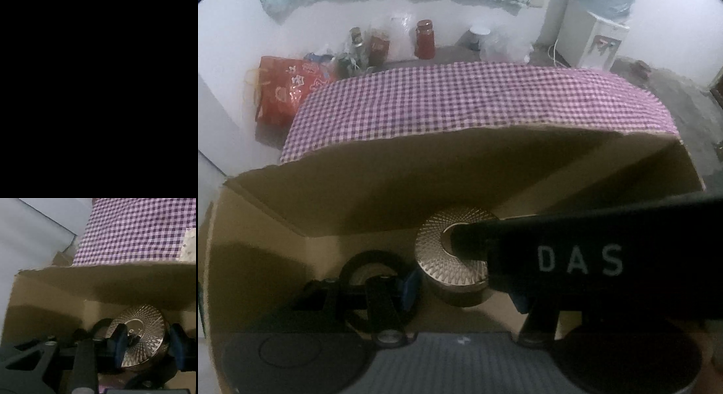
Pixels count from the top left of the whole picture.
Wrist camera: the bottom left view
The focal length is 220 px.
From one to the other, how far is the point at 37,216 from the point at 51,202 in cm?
17.3

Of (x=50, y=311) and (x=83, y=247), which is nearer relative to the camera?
(x=50, y=311)

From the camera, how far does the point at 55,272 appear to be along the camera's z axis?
0.718 ft

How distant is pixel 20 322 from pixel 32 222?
997 millimetres

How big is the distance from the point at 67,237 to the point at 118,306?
1.082 meters

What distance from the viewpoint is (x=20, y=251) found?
3.699ft

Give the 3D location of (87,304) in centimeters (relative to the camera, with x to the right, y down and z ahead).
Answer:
(-1.5, 1.1, 31.6)

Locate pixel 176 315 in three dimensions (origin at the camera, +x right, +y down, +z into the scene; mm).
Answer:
(82, 21, 218)

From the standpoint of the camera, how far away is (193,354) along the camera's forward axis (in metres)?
0.087

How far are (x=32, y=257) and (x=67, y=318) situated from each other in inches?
38.14

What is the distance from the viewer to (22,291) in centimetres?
26.7

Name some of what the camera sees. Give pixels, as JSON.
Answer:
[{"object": "embossed lid", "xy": [140, 342]}]

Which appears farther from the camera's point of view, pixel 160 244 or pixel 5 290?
pixel 5 290

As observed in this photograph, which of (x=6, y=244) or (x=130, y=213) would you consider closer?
(x=130, y=213)

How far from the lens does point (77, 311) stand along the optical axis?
31.4 centimetres

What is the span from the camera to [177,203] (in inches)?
10.93

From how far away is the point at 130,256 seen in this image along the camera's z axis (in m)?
0.308

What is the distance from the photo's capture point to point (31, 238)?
114.6cm
